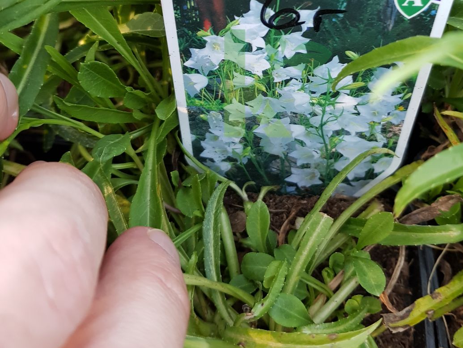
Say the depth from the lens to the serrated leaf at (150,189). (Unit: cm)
About 19.4 cm
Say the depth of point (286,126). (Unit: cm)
About 20.3 cm
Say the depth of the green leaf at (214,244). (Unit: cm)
About 19.6 cm
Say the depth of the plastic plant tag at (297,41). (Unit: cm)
About 18.4 cm
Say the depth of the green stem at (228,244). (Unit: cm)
About 20.8 cm
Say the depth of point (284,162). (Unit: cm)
About 21.6 cm
